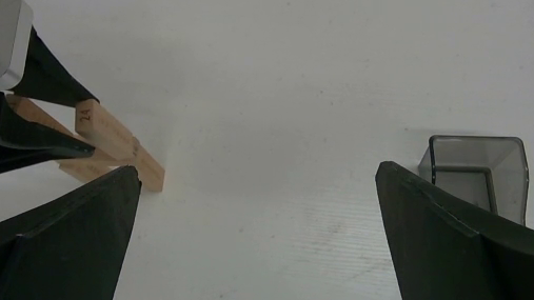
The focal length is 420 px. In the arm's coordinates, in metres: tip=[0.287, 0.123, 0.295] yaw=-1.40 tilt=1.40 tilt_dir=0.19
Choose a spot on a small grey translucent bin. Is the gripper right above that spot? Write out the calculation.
Small grey translucent bin: at (483, 171)
Spot straight below the gripper: (298, 286)
Offset right in the image ≈ 0.190 m
Offset up in the image ≈ 0.103 m
Image right, in the arm's axes = (cos(yaw), sin(yaw)) = (cos(-1.40), sin(-1.40)) = (0.170, -0.985)
Image up, in the arm's axes = (-sin(yaw), cos(yaw)) = (0.985, 0.170)
Move = offset right × image right + offset up × image up = 0.190 × (0.170, -0.985) + 0.103 × (0.985, 0.170) = (0.134, -0.170) m
New position = tip + move = (0.287, 0.123) + (0.134, -0.170) = (0.421, -0.047) m
Length of the move = √(0.134² + (-0.170)²) = 0.216 m
Lined up (within 0.02 m)? 0.216 ≥ 0.02, so no
